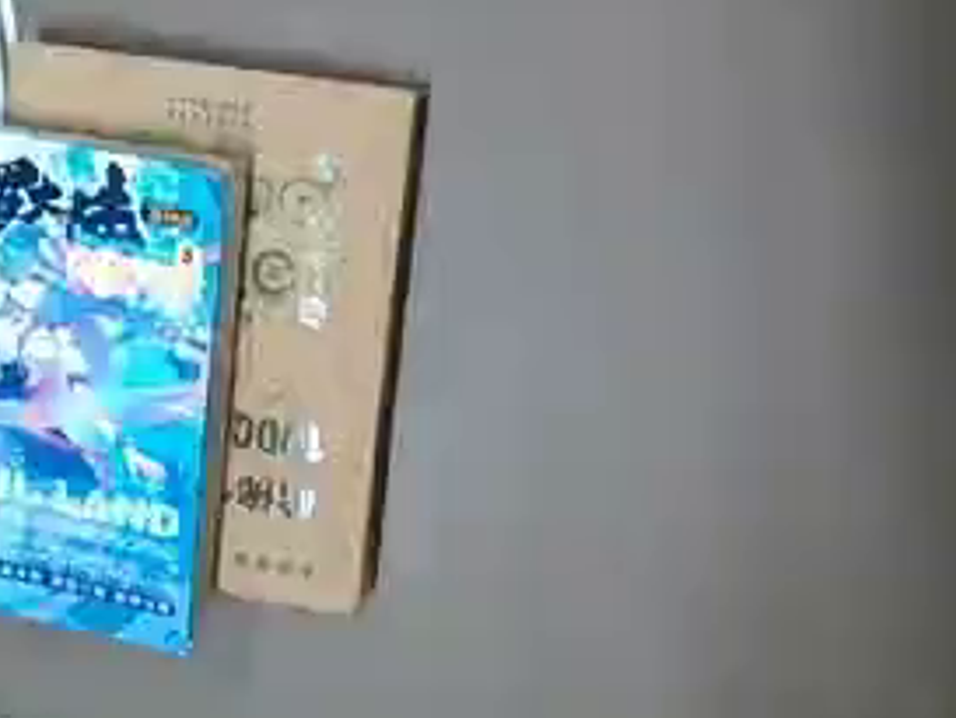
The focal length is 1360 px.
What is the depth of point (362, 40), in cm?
56.1
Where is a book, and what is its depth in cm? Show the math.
Pixel: (54, 366)
Edges: (31, 617), (71, 139)
Apparent size = sqrt((71 - 31)^2 + (617 - 139)^2) = 480 px
Physical size ≈ 21.1 cm
Depth = focal length * physical size / apparent size = 1360 * 21.1 / 480 = 59.8 cm
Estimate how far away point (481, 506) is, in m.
0.598
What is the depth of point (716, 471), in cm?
58.5
